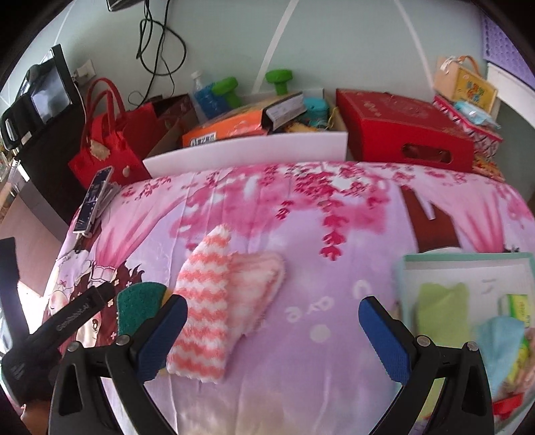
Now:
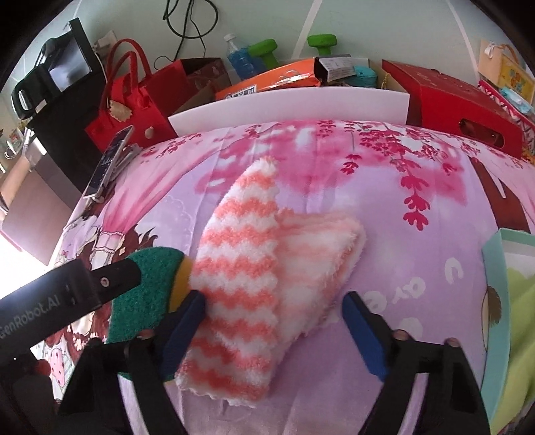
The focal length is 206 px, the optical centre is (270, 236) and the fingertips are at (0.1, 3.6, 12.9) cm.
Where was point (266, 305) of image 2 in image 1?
[221, 319]
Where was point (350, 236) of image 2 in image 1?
[270, 273]
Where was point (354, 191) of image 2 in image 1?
[284, 233]
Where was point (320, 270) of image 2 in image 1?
[252, 295]
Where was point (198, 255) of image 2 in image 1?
[176, 286]
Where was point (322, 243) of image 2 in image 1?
[253, 278]
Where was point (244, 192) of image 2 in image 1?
[208, 248]
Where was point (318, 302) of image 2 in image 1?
[251, 315]
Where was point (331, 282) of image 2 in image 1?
[259, 302]
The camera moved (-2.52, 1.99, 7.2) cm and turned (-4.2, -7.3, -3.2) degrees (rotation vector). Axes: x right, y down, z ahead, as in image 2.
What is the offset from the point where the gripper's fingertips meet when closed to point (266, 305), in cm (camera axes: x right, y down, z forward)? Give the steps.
Same point in image 1: (221, 319)
Lens distortion: too large to triangulate
Depth by eye ≈ 9.7 cm
Right of the camera ≈ -0.2 cm
Down from the camera ≈ 3.4 cm
Offset = (right, down, depth) − fingertips = (-0.2, 3.4, 9.7) − (0.1, 3.6, 12.9) = (-0.3, -0.2, -3.2) cm
If I closed now, would that point be between the fingertips? maybe
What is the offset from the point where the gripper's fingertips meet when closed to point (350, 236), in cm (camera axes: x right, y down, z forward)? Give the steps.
Same point in image 1: (270, 273)
Lens distortion: too large to triangulate
Depth by eye ≈ 11.7 cm
Right of the camera ≈ 4.7 cm
Down from the camera ≈ 0.0 cm
Offset = (right, down, depth) − fingertips = (4.7, 0.0, 11.7) − (0.1, 3.6, 12.9) = (4.6, -3.6, -1.2) cm
If I closed now, would that point be between the fingertips? no
